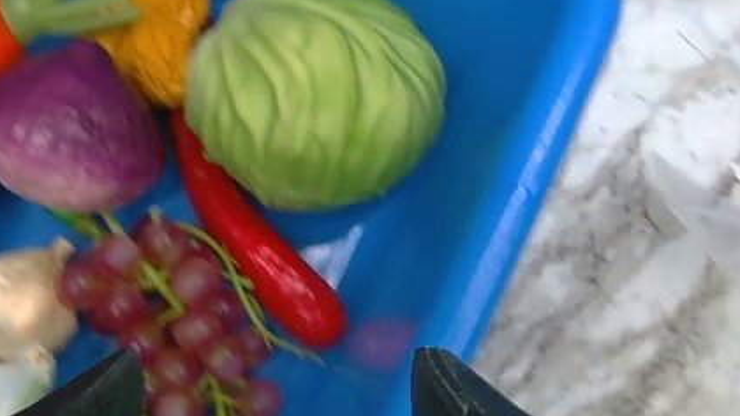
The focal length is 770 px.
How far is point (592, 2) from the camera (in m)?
0.235
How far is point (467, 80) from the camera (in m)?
0.290
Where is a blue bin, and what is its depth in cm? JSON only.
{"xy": [538, 103], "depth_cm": 23.1}
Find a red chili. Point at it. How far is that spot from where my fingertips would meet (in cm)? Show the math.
Where the fingertips would meet: pixel (276, 365), depth ~ 14.9 cm
Red chili: pixel (256, 252), depth ~ 31.3 cm
Forward = object depth - fingertip depth = 31.3 - 14.9 = 16.4 cm
Right of the fingertips ~ -1.6 cm
Down from the fingertips ~ -2.6 cm
Total distance = sqrt(forward**2 + right**2 + down**2) = sqrt(16.4**2 + (-1.6)**2 + (-2.6)**2) = 16.7 cm
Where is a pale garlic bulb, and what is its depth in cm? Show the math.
Position in the image: (9, 300)
Opposite edges: (4, 253), (25, 355)
Size in pixels = sqrt((25 - 4)**2 + (355 - 253)**2) = 104 px
Real size ~ 4.2 cm
Depth = focal length * real size / size in pixels = 770 * 4.2 / 104 = 31.1 cm
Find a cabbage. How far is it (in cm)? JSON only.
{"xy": [318, 85], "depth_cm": 25.7}
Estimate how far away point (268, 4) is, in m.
0.274
